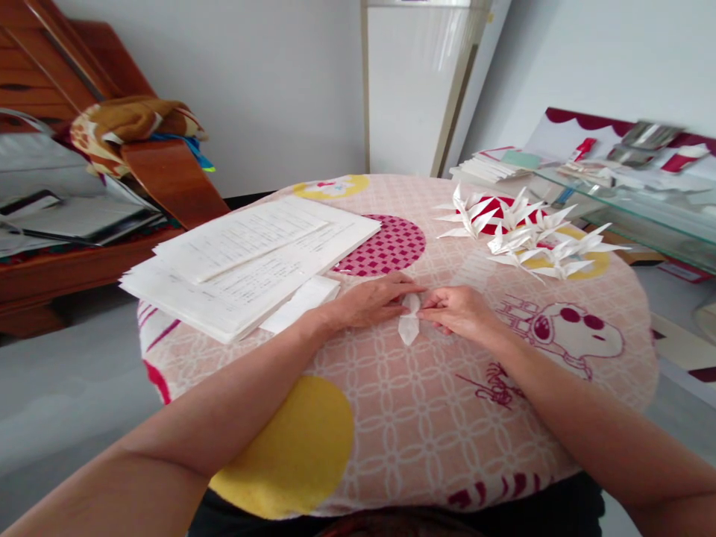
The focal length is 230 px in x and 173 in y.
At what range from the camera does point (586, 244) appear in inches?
14.89

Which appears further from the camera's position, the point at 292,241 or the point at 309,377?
the point at 292,241

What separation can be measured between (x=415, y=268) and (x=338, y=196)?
35.6cm

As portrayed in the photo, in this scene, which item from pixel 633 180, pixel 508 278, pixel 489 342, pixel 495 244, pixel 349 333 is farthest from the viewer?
pixel 633 180

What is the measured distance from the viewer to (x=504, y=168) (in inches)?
31.22

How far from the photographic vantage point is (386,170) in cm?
148.1

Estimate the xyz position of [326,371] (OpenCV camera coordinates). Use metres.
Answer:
(-0.036, 0.164, 0.283)

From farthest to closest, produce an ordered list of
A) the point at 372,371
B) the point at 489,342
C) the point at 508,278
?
the point at 508,278
the point at 372,371
the point at 489,342

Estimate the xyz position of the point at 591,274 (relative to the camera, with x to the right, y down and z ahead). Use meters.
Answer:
(0.427, 0.014, 0.369)

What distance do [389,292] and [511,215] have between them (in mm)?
375

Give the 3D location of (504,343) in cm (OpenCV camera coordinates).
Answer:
(15.7, 10.7, 22.5)

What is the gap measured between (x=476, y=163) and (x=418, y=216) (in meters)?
0.589

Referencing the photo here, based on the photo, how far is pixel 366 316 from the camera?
0.283 metres

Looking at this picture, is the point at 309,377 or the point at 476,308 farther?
the point at 309,377

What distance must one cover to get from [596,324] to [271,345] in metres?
0.444

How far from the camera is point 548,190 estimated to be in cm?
94.0

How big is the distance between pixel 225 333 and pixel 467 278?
373 millimetres

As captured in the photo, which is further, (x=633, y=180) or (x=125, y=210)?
(x=125, y=210)

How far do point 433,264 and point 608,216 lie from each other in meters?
1.063

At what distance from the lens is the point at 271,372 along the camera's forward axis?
240 mm

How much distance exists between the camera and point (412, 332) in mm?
304

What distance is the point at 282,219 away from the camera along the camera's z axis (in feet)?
1.714

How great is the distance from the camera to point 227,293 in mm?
381
